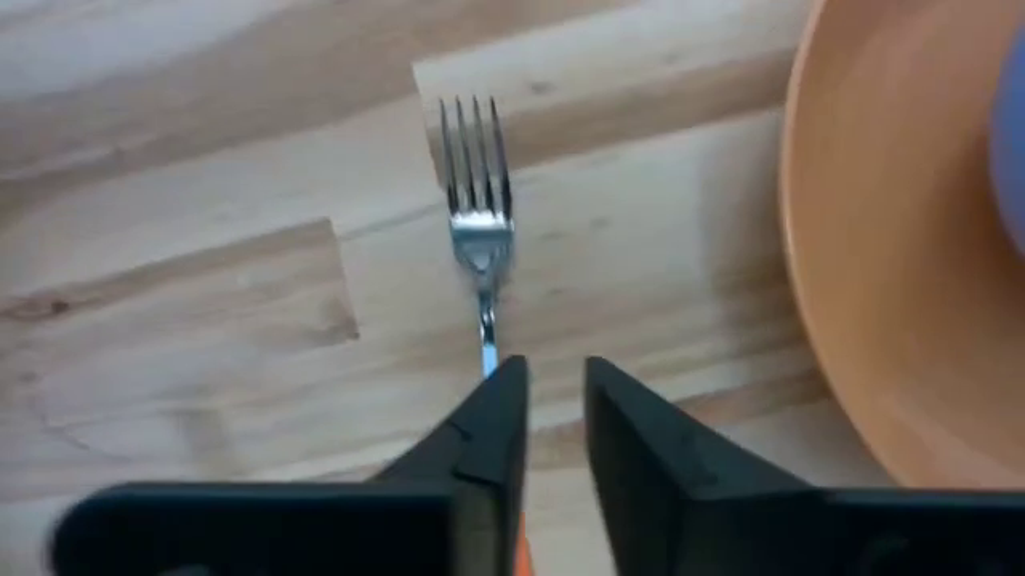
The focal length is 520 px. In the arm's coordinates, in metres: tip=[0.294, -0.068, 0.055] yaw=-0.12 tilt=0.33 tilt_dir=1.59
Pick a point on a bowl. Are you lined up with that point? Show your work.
Bowl: pixel (902, 256)
Where the gripper would land: (556, 343)
Gap right in the image ≈ 0.116 m
Gap up in the image ≈ 0.029 m
Image right, in the arm's axes = (cos(yaw), sin(yaw)) = (cos(-0.12), sin(-0.12)) = (0.993, -0.120)
Image up, in the arm's axes = (-sin(yaw), cos(yaw)) = (0.120, 0.993)
Move = gap right × image right + gap up × image up = 0.116 × (0.993, -0.120) + 0.029 × (0.120, 0.993) = (0.119, 0.015) m
New position = tip + move = (0.294, -0.068) + (0.119, 0.015) = (0.413, -0.053) m
Length of the move = √(0.119² + 0.015²) = 0.120 m
Lined up (within 0.02 m)? 0.120 ≥ 0.02, so no
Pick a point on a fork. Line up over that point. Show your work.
Fork: pixel (474, 170)
Where the gripper would land: (556, 343)
Gap right in the image ≈ -0.028 m
Gap up in the image ≈ 0.060 m
Image right, in the arm's axes = (cos(yaw), sin(yaw)) = (cos(-0.12), sin(-0.12)) = (0.993, -0.120)
Image up, in the arm's axes = (-sin(yaw), cos(yaw)) = (0.120, 0.993)
Move = gap right × image right + gap up × image up = -0.028 × (0.993, -0.120) + 0.060 × (0.120, 0.993) = (-0.021, 0.063) m
New position = tip + move = (0.294, -0.068) + (-0.021, 0.063) = (0.273, -0.005) m
Length of the move = √((-0.021)² + 0.063²) = 0.066 m
Lined up already (within 0.02 m)? 0.066 ≥ 0.02, so no
